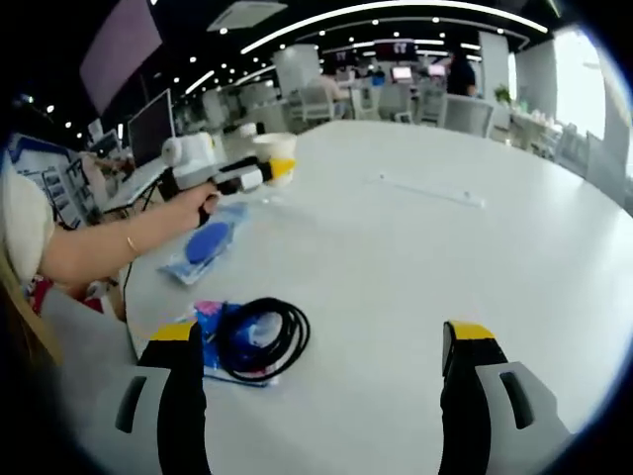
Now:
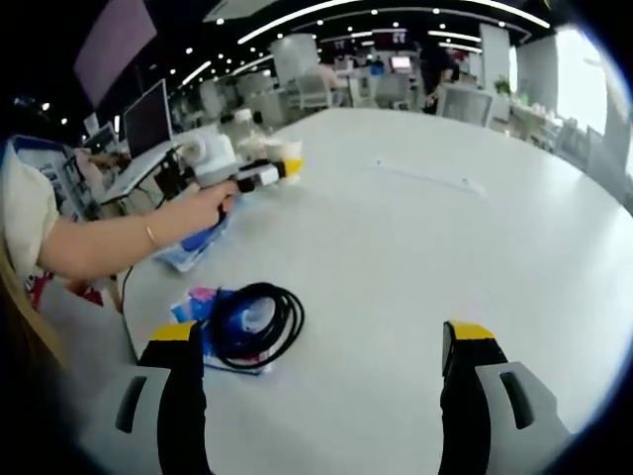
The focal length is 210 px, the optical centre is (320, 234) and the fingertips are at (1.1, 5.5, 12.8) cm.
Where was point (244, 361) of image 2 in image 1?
[251, 374]
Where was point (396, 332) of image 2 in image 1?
[398, 344]
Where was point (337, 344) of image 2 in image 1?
[342, 358]
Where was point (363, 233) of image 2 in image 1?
[366, 248]
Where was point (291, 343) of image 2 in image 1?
[297, 357]
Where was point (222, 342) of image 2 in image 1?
[228, 356]
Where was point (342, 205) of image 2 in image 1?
[345, 220]
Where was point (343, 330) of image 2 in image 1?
[347, 344]
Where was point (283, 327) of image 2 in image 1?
[290, 341]
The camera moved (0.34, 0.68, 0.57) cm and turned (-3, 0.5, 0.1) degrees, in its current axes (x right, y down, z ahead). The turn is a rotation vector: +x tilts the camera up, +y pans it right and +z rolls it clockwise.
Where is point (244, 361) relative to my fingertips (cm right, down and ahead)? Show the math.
Same point in image 1: (251, 374)
Lens distortion: too large to triangulate
Depth by eye ~ 17.3 cm
Right of the camera ~ -7.6 cm
Down from the camera ~ 12.8 cm
From the fingertips = (right, down, depth) - fingertips = (-7.6, 12.8, 17.3) - (1.1, 5.5, 12.8) = (-8.7, 7.3, 4.5) cm
If I closed now, would that point be between the fingertips? no
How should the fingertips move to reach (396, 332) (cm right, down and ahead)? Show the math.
Same point in image 1: (398, 344)
Lens distortion: too large to triangulate
Depth by eye ~ 18.4 cm
Right of the camera ~ 7.6 cm
Down from the camera ~ 9.8 cm
From the fingertips = (right, down, depth) - fingertips = (7.6, 9.8, 18.4) - (1.1, 5.5, 12.8) = (6.5, 4.3, 5.6) cm
If I closed now, would that point be between the fingertips? no
